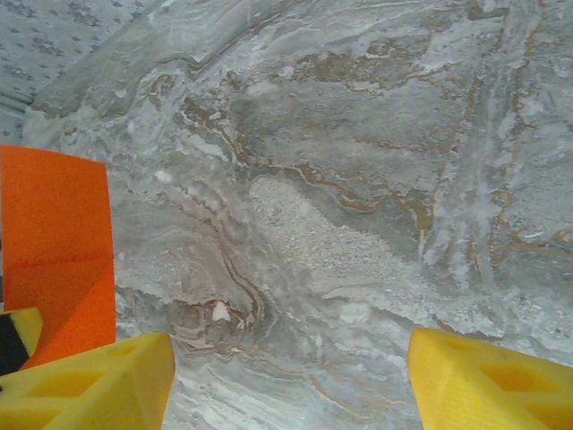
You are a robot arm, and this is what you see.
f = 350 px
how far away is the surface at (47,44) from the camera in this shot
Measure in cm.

Roughly 58.2 cm from the viewpoint.

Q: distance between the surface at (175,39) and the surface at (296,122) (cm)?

24.3 cm or so.

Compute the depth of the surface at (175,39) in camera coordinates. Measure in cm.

I'd say 44.2 cm.

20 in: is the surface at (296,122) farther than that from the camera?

No

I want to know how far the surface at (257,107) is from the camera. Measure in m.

0.344 m or so.

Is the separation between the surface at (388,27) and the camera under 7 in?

No

